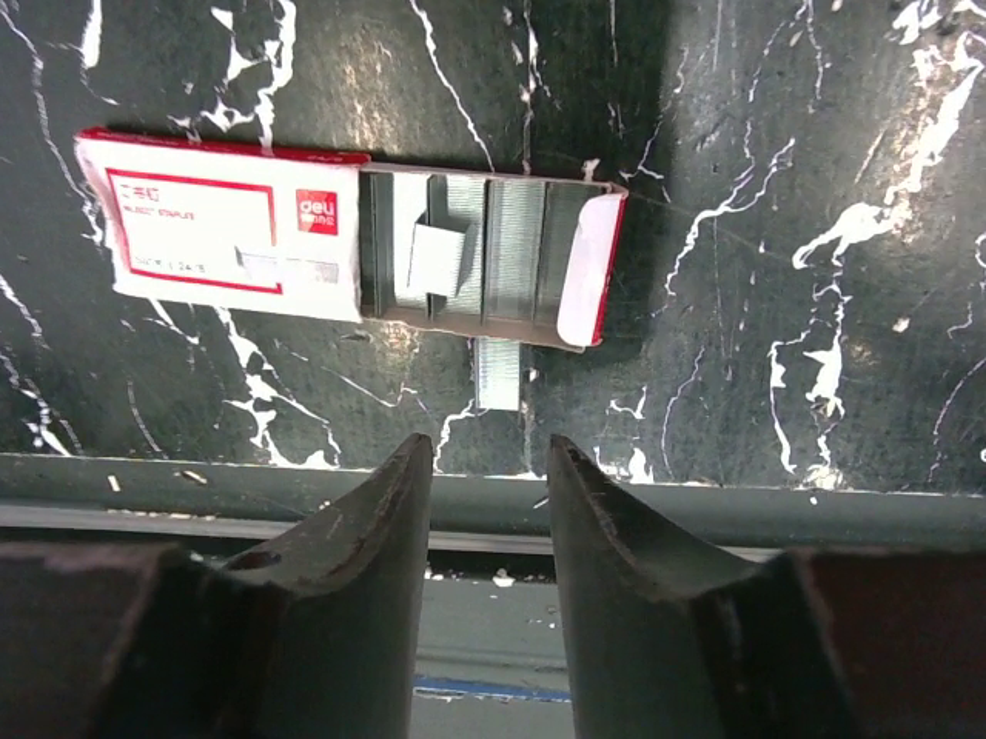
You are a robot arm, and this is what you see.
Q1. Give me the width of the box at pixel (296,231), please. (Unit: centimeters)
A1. About 4.0 centimeters.

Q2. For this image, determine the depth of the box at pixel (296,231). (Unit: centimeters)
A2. About 14.2 centimeters.

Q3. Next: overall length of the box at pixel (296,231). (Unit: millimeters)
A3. About 123 millimeters.

